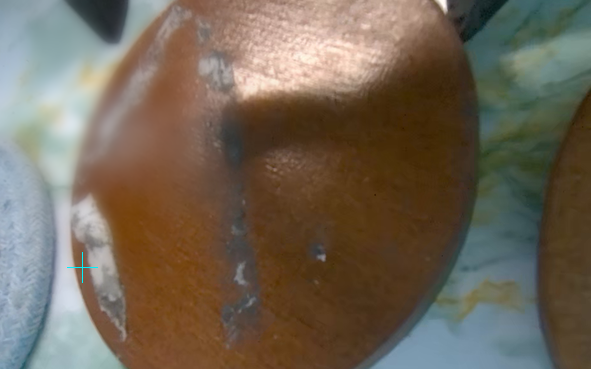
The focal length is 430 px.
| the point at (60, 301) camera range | 131 mm. |
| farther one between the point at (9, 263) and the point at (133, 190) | The point at (9, 263). |
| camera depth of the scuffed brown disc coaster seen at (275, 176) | 97 mm. |
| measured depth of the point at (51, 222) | 141 mm. |
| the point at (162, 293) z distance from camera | 100 mm. |
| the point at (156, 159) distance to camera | 114 mm. |
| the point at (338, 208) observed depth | 89 mm. |
